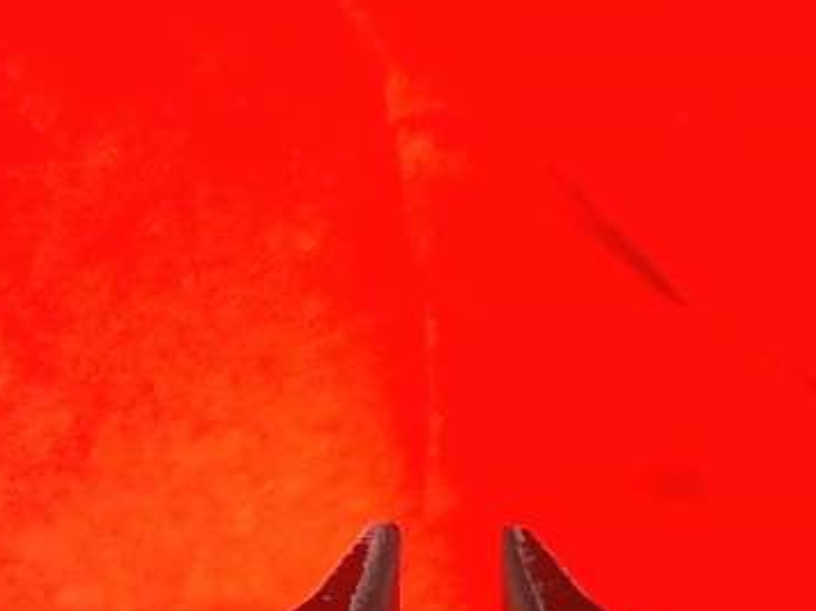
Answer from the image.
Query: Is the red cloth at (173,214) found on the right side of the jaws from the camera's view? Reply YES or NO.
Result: NO
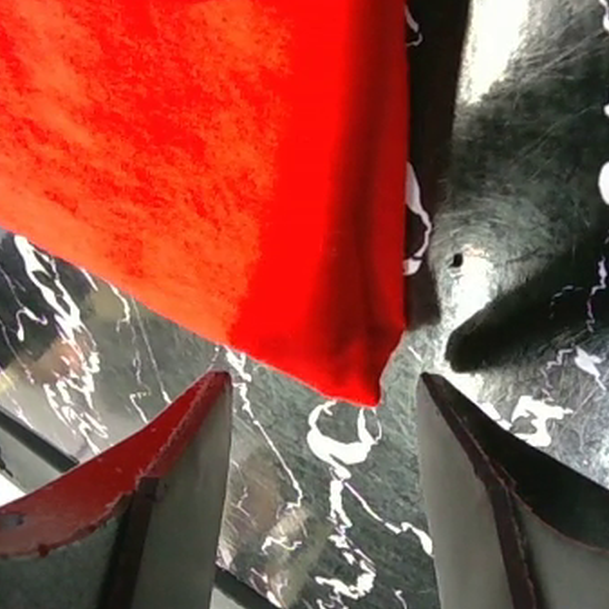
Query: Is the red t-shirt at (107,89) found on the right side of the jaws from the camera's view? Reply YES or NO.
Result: NO
